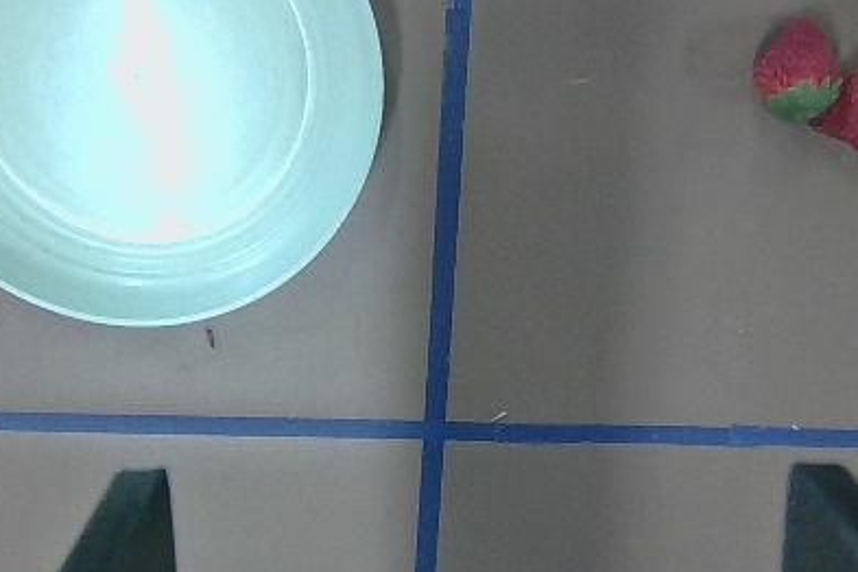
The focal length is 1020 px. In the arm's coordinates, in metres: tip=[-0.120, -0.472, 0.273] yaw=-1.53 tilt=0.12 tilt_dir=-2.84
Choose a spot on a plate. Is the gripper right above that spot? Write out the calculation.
Plate: pixel (121, 51)
Going straight down, the gripper lands at: (425, 121)
Gap right in the picture ~ -0.119 m
Gap up in the picture ~ 0.032 m
Picture right, in the arm's axes = (cos(yaw), sin(yaw)) = (cos(-1.53), sin(-1.53)) = (0.041, -0.999)
Picture up, in the arm's axes = (-sin(yaw), cos(yaw)) = (0.999, 0.041)
Move = gap right * picture right + gap up * picture up = -0.119 * (0.041, -0.999) + 0.032 * (0.999, 0.041) = (0.027, 0.120) m
Target = tip + move = (-0.120, -0.472) + (0.027, 0.120) = (-0.093, -0.352) m
Length of the move = sqrt(0.027**2 + 0.120**2) = 0.123 m
Lined up (within 0.02 m)? 0.123 >= 0.02, so no
